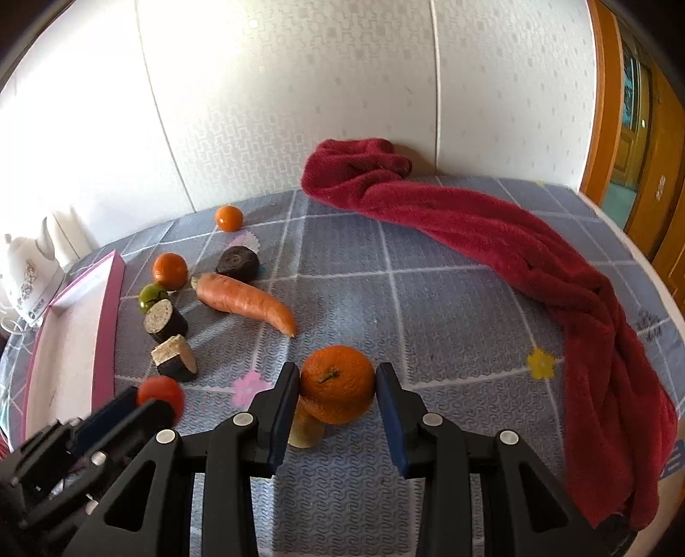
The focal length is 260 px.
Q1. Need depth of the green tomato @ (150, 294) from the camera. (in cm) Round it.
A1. 20 centimeters.

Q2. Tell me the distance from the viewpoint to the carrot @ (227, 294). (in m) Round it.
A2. 0.20 meters.

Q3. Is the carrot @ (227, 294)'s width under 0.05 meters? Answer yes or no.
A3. Yes.

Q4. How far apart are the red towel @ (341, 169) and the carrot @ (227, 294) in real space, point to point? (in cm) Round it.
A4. 17 centimeters.

